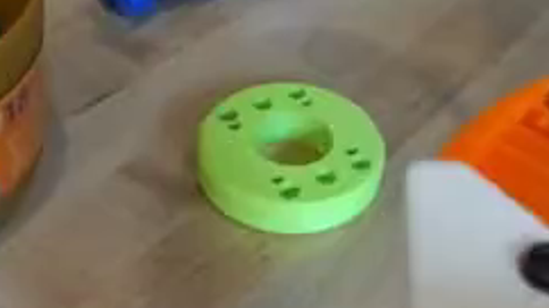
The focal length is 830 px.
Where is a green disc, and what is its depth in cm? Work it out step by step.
Location: (291, 143)
Edge pixels: (198, 157), (384, 157)
Size in the image = 384 - 198 = 186 px
Real size: about 8.6 cm
Distance from the camera = focal length * real size / size in the image = 830 * 8.6 / 186 = 38.4 cm
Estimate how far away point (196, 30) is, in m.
0.484
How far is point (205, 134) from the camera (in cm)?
38.7
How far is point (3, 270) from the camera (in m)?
0.335
